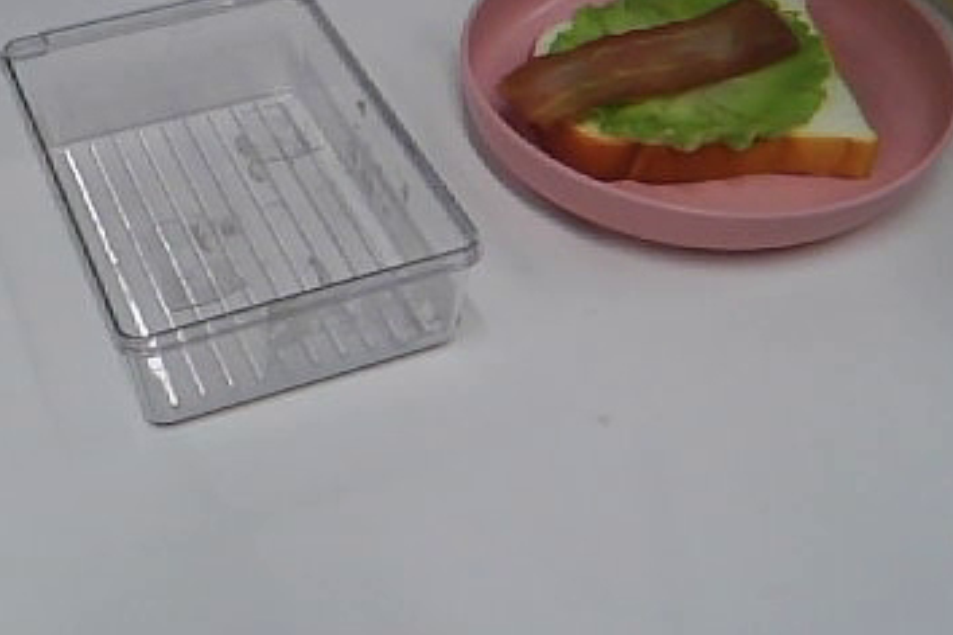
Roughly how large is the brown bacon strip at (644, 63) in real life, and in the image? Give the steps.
Physical size ≈ 12.5 cm
Edge pixels: (507, 103), (784, 24)
Size in pixels = √((784 − 507)² + (103 − 24)²) = 288 px
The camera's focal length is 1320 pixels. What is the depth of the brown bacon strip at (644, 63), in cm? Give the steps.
Depth = focal length × physical size ÷ size in pixels = 1320 × 12.5 ÷ 288 = 57.3 cm
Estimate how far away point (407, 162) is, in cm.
50.3
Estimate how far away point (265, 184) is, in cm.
56.2
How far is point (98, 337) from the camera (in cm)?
50.3
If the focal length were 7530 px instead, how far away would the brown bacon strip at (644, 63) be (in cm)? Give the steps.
Depth = focal length × physical size ÷ size in pixels = 7530 × 12.5 ÷ 288 = 326.8 cm
